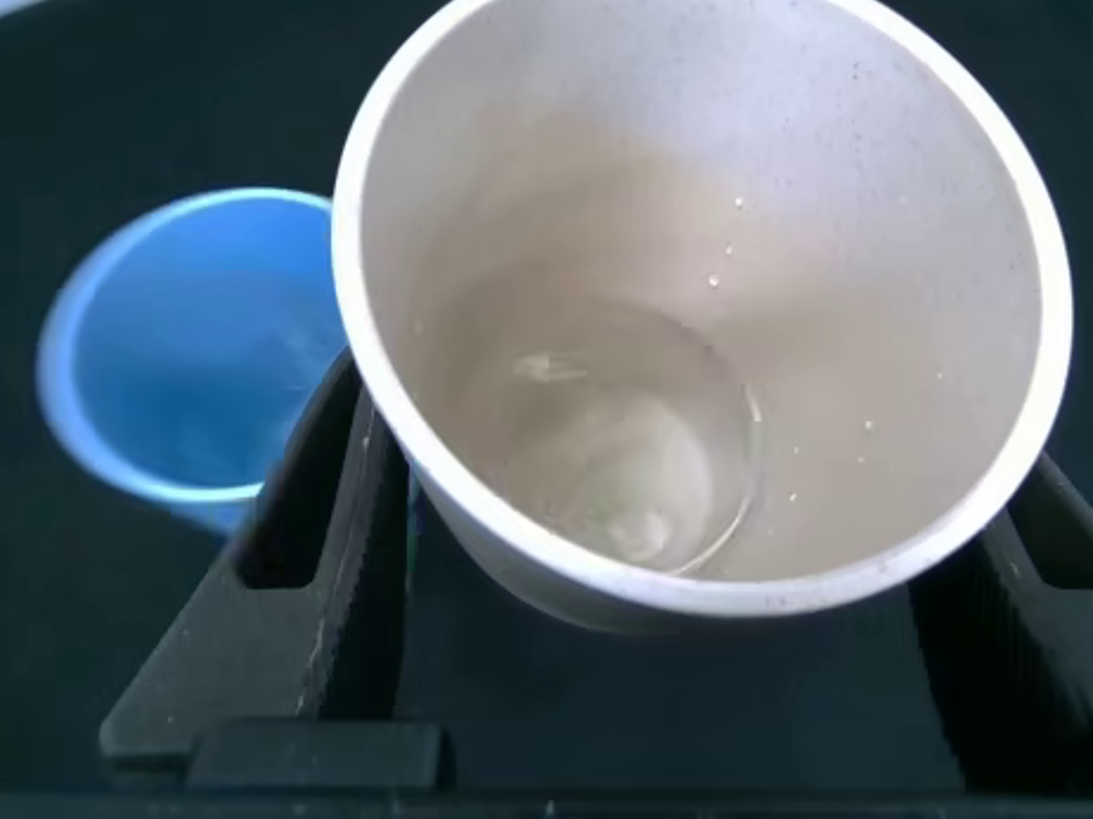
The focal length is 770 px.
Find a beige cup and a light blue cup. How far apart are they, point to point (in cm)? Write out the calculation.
Beige cup: at (706, 278), depth ≈ 13.2 cm
Light blue cup: at (195, 332), depth ≈ 19.3 cm
Difference across the image ≈ 11.9 cm
Depth difference = 19.3 − 13.2 = 6.1 cm
Total distance = √(difference across the image² + depth difference²) = √(11.9² + 6.1²) = 13.4 cm
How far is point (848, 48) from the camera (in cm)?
9.1
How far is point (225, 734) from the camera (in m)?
0.063
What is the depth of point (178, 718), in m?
0.065
